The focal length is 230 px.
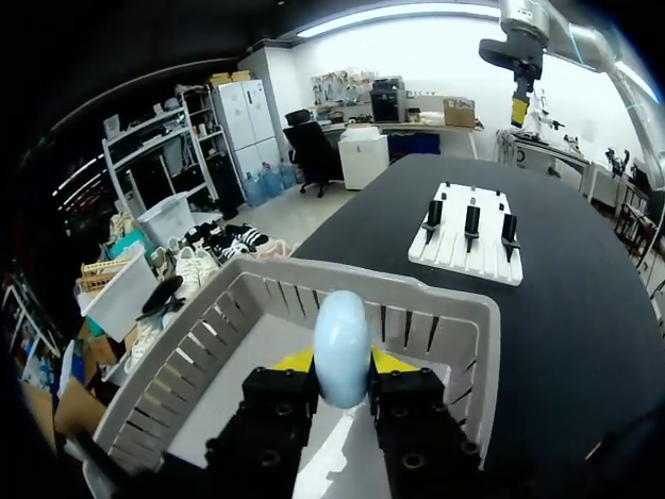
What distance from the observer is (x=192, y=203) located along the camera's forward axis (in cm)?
253.9

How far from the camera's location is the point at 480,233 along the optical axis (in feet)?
0.946

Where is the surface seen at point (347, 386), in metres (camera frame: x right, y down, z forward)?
(0.005, 0.055, 0.078)

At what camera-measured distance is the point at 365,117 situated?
2.883 metres

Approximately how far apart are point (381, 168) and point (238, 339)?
2391 mm

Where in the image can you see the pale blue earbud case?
[342, 330]

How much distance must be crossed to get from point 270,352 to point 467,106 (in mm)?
2707

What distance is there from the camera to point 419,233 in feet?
1.040

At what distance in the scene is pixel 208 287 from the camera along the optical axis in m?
0.193

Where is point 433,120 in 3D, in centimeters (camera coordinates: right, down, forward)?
(112.9, -151.6, 209.5)

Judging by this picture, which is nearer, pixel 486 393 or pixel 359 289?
pixel 486 393

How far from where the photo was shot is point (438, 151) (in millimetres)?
2544

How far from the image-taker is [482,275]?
0.227 metres

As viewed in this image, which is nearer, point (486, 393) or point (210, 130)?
point (486, 393)

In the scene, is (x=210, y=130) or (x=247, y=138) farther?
(x=247, y=138)

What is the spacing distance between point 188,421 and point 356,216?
408mm

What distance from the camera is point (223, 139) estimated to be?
2.609 meters

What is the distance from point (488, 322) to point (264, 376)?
0.125 metres
